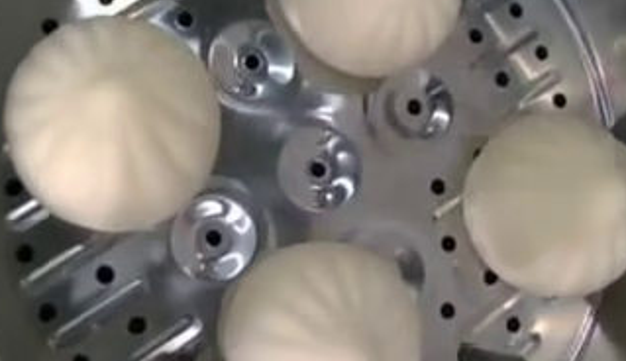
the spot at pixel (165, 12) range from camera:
26.1 centimeters
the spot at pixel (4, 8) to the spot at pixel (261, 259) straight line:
13.6 centimeters
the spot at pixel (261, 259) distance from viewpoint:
24.9 centimeters
